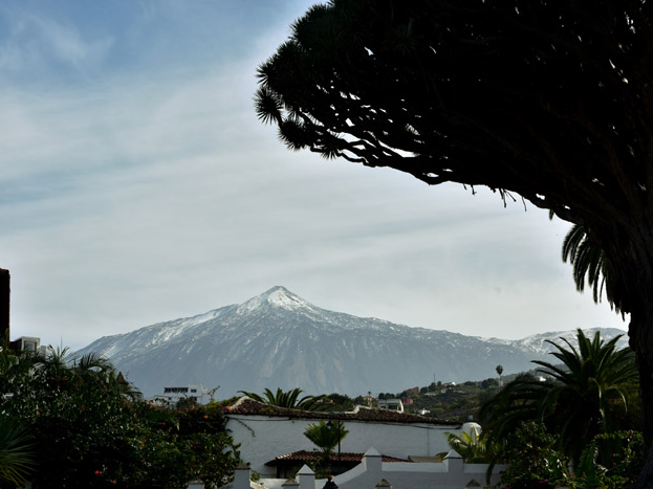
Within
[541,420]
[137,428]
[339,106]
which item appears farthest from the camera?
[541,420]

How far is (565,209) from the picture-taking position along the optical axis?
15.3 metres

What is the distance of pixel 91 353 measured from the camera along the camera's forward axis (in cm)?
2806

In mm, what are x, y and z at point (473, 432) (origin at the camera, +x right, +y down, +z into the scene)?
(6774, 8708, 37138)

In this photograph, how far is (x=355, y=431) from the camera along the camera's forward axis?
128 feet

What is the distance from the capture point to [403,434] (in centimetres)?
4042

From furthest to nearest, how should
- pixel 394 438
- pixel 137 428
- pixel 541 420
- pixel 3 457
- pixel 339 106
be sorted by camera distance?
pixel 394 438 → pixel 541 420 → pixel 137 428 → pixel 339 106 → pixel 3 457

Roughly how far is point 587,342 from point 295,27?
49.3 feet

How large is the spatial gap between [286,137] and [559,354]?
1246cm

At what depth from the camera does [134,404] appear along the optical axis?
21.7 m

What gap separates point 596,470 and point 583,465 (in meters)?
0.96

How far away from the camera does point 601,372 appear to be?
79.7 feet

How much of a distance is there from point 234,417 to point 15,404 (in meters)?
18.3

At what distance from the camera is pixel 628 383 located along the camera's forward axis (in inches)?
957

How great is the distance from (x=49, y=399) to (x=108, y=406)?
211cm

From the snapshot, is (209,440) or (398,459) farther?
(398,459)

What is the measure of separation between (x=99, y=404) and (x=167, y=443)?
79.0 inches

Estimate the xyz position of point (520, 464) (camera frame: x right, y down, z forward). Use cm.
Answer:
(485, 551, 2011)

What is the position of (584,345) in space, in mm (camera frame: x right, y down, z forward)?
(8045, 3138, 25059)

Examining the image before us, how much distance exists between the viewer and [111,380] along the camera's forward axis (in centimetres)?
2695

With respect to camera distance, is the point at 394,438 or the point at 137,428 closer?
the point at 137,428

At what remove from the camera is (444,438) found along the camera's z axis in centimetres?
4158
